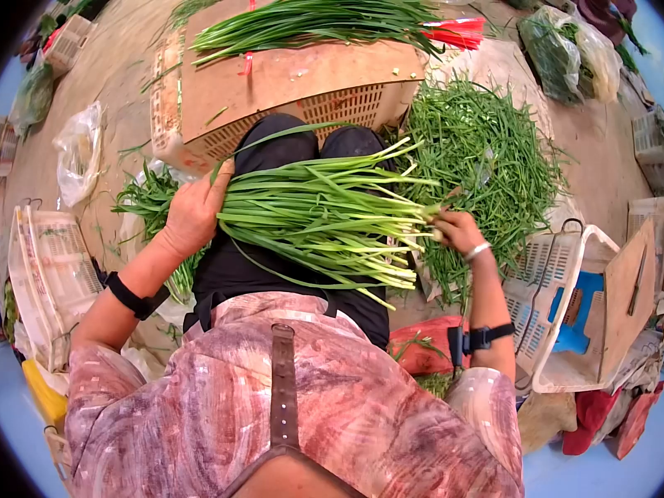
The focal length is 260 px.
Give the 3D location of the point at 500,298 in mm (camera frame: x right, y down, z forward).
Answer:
(270, 80, 340)

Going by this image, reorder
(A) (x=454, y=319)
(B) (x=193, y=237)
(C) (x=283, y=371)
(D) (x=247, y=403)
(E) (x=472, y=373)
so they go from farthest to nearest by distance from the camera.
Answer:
(A) (x=454, y=319) > (B) (x=193, y=237) > (E) (x=472, y=373) > (C) (x=283, y=371) > (D) (x=247, y=403)

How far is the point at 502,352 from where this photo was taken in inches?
11.59

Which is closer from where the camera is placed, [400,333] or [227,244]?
[227,244]

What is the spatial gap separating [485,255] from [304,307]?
0.312 metres

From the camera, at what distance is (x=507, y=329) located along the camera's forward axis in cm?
32.1

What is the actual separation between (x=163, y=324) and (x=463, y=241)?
1.037 metres

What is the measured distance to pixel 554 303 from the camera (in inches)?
18.24

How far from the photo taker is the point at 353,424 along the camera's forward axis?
17.1 centimetres

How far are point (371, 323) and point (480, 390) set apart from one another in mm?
200

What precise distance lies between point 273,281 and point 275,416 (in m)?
0.230

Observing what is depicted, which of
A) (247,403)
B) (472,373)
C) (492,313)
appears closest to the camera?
(247,403)

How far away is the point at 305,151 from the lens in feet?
1.218

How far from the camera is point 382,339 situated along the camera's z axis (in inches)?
15.82

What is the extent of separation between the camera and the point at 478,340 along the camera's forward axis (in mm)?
331

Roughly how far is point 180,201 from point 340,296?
26.7 cm

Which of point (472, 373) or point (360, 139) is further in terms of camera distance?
point (360, 139)

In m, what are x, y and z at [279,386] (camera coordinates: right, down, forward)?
(-0.043, 0.109, 0.178)

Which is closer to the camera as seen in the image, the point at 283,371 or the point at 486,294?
the point at 283,371

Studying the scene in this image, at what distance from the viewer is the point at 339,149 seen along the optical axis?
381 mm

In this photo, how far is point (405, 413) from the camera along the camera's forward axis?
0.186 meters

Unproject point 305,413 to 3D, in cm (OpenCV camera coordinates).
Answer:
(-2.3, 12.7, 16.6)

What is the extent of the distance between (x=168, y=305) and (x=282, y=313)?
661mm
